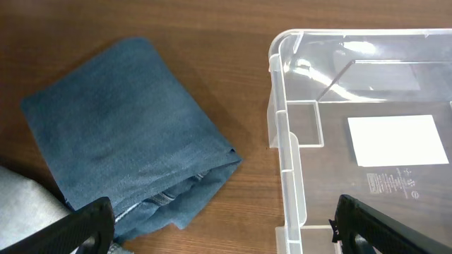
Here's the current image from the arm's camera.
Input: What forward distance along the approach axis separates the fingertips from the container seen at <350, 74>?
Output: 0.208 m
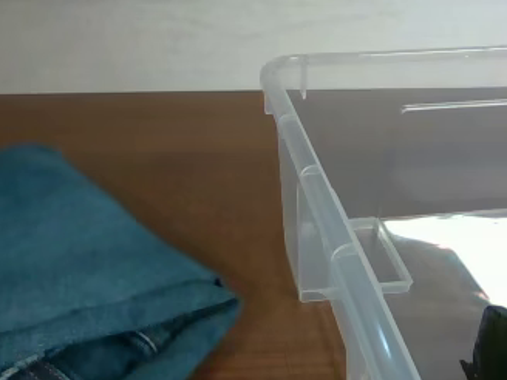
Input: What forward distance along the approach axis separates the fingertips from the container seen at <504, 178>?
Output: 0.266 m
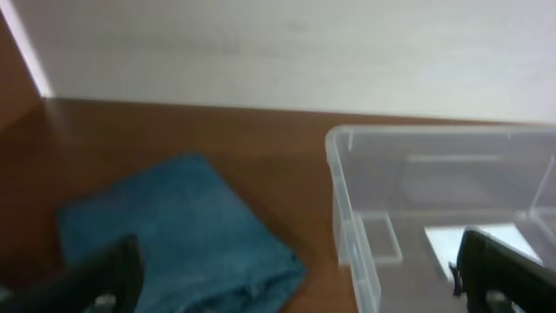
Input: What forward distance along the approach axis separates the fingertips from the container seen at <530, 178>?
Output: 0.280 m
